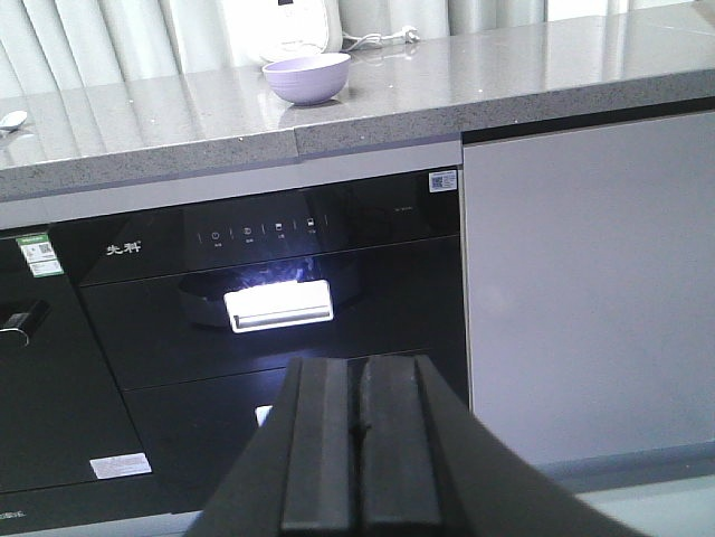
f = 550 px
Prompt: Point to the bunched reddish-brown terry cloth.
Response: no bunched reddish-brown terry cloth in this image

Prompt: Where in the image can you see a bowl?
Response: (306, 78)

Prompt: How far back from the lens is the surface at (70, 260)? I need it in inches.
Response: 32.6

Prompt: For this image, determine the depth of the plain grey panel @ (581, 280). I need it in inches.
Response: 35.0

